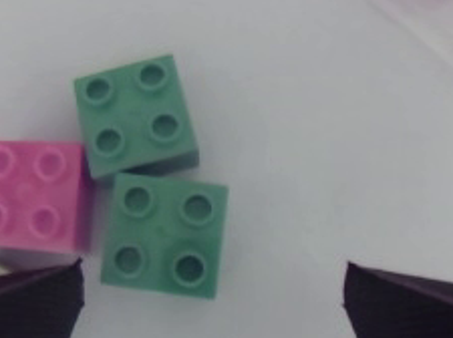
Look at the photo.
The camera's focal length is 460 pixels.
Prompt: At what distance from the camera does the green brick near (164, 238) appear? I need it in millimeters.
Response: Looks like 118 mm.

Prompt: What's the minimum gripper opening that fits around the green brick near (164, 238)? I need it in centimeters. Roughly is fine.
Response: I'd put it at 3 cm.

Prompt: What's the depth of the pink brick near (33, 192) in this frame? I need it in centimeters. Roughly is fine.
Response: Maybe 12 cm.

